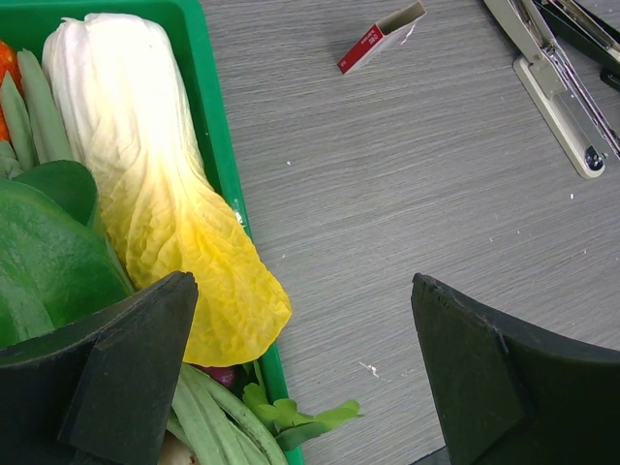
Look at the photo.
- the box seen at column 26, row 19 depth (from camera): 197 millimetres.
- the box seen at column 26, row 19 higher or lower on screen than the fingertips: Higher.
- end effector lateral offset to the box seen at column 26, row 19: Left: 144 millimetres.
